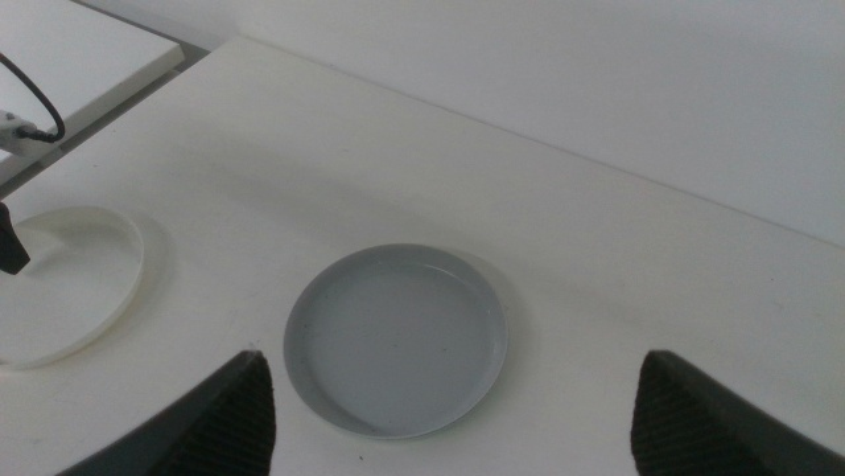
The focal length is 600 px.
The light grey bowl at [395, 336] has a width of 189 mm.
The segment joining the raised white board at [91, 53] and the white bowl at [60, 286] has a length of 407 mm.
